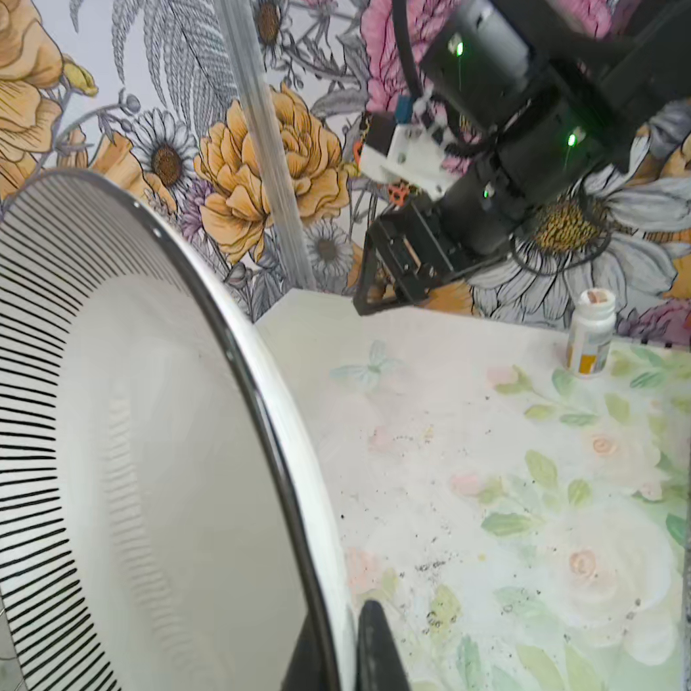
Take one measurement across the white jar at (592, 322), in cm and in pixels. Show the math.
True size ≈ 11.3 cm
Edges: (585, 377), (598, 288)
Size in the image = sqrt((598 - 585)^2 + (377 - 288)^2) = 90 px
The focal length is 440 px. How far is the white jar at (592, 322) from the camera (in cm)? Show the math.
Distance = focal length * true size / size in the image = 440 * 11.3 / 90 = 55.2 cm
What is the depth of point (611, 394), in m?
0.581
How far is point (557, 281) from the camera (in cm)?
72.1
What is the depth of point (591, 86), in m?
0.252
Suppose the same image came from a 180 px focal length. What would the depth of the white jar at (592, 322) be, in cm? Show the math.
Distance = focal length * true size / size in the image = 180 * 11.3 / 90 = 22.6 cm
